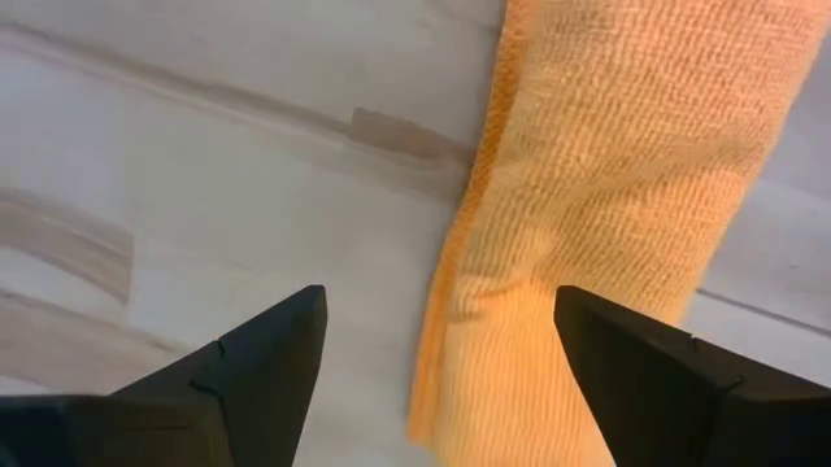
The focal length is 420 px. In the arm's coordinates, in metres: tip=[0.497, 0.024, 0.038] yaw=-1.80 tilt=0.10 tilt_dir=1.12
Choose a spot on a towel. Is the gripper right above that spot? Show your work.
Towel: at (644, 88)
Spot straight below the gripper: (456, 258)
Gap right in the picture ~ 0.048 m
Gap up in the picture ~ 0.053 m
Picture right, in the arm's axes = (cos(yaw), sin(yaw)) = (cos(-1.80), sin(-1.80)) = (-0.227, -0.974)
Picture up, in the arm's axes = (-sin(yaw), cos(yaw)) = (0.974, -0.227)
Move = gap right * picture right + gap up * picture up = 0.048 * (-0.227, -0.974) + 0.053 * (0.974, -0.227) = (0.041, -0.059) m
Goal = tip + move = (0.497, 0.024) + (0.041, -0.059) = (0.538, -0.035) m
Distance to move = sqrt(0.041**2 + (-0.059)**2) = 0.072 m
Lined up (within 0.02 m)? 0.072 >= 0.02, so no
